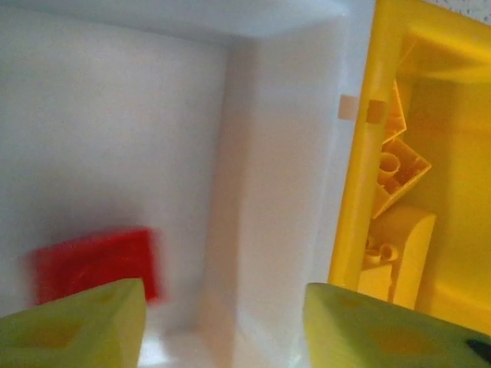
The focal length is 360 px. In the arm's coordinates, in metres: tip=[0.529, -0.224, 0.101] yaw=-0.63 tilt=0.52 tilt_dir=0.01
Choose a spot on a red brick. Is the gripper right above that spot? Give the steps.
Red brick: at (94, 263)
Where the gripper would land: (151, 215)
Offset right in the image: about -0.027 m
Offset up in the image: about -0.009 m
Image right, in the arm's axes = (cos(yaw), sin(yaw)) = (cos(-0.63), sin(-0.63)) = (0.808, -0.589)
Image up, in the arm's axes = (-sin(yaw), cos(yaw)) = (0.589, 0.808)
Move = offset right * image right + offset up * image up = -0.027 * (0.808, -0.589) + (-0.009) * (0.589, 0.808) = (-0.027, 0.009) m
Target = tip + move = (0.529, -0.224) + (-0.027, 0.009) = (0.502, -0.215) m
Length of the move = sqrt((-0.027)^2 + 0.009^2) = 0.028 m
Lined up (within 0.02 m)? 0.028 >= 0.02, so no
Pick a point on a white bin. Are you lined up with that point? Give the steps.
White bin: at (275, 178)
Where the gripper would land: (151, 215)
Offset right in the image: about 0.033 m
Offset up in the image: about 0.025 m
Image right, in the arm's axes = (cos(yaw), sin(yaw)) = (cos(-0.63), sin(-0.63)) = (0.808, -0.589)
Image up, in the arm's axes = (-sin(yaw), cos(yaw)) = (0.589, 0.808)
Move = offset right * image right + offset up * image up = 0.033 * (0.808, -0.589) + 0.025 * (0.589, 0.808) = (0.041, 0.001) m
Target = tip + move = (0.529, -0.224) + (0.041, 0.001) = (0.570, -0.223) m
Length of the move = sqrt(0.041^2 + 0.001^2) = 0.041 m
Lined up (within 0.02 m)? 0.041 >= 0.02, so no
